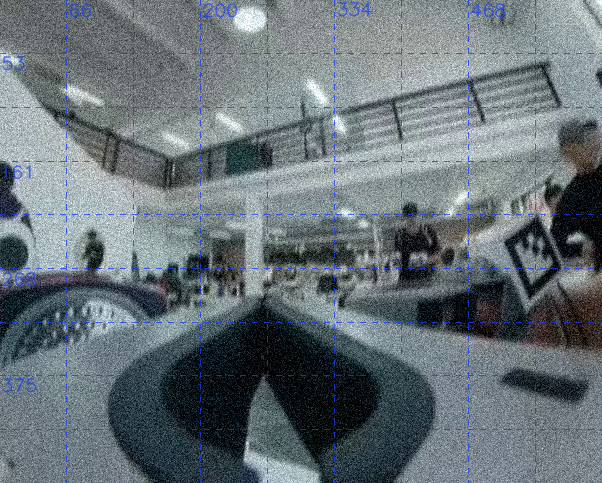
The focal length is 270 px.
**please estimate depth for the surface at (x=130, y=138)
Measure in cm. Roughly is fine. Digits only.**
668

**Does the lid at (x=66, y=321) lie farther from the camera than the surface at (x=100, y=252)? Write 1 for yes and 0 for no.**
0

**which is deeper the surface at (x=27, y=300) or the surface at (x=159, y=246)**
surface at (x=159, y=246)

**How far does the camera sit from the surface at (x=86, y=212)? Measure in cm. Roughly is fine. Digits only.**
273

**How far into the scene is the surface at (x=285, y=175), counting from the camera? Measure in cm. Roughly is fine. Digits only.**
445

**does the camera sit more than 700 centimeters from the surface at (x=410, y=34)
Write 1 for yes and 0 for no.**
0

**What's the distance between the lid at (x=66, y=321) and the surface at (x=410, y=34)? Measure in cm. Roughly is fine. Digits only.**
575

